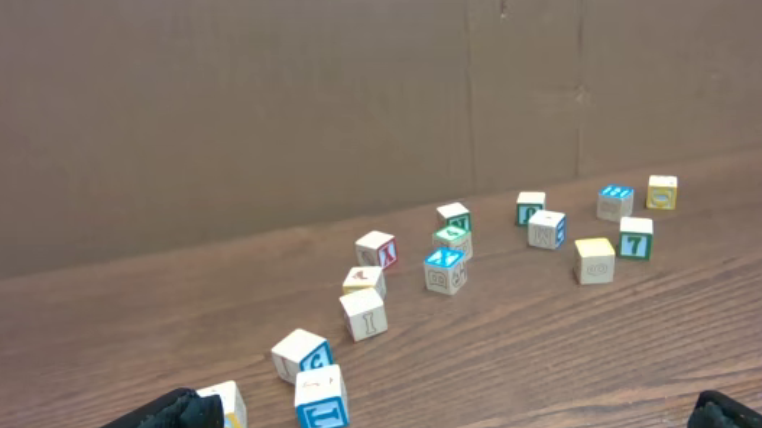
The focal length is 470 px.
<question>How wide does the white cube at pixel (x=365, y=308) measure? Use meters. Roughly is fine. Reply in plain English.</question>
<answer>roughly 0.03 metres</answer>
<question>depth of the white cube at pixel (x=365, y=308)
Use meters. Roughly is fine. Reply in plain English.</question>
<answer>The camera is 0.38 metres from the white cube at pixel (x=365, y=308).</answer>
